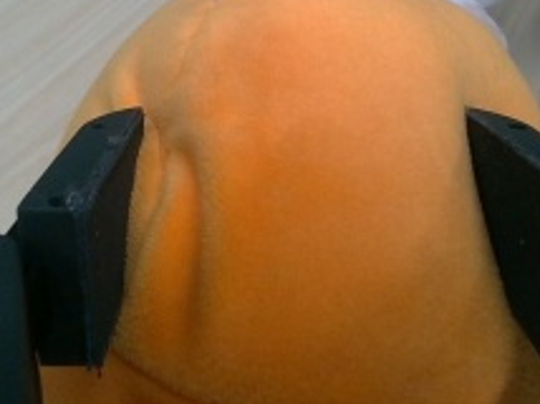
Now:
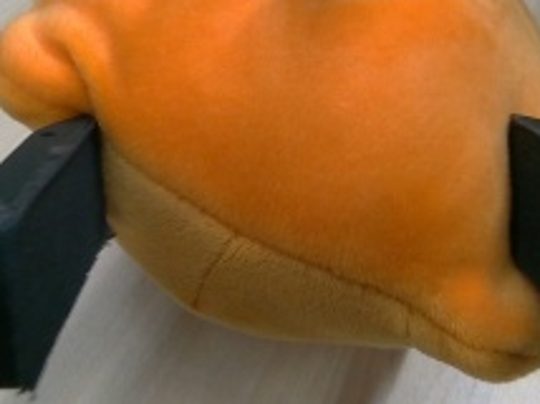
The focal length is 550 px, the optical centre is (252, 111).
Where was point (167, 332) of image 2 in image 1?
hidden
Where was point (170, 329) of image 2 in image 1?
hidden
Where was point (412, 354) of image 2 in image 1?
out of view
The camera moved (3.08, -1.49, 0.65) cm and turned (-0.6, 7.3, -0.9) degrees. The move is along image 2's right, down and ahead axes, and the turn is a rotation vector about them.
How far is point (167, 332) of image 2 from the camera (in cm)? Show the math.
Match in image 1: hidden, so can't triangulate
Depth ≈ 16.5 cm
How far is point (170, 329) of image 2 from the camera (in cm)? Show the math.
Match in image 1: hidden, so can't triangulate
Depth ≈ 16.5 cm
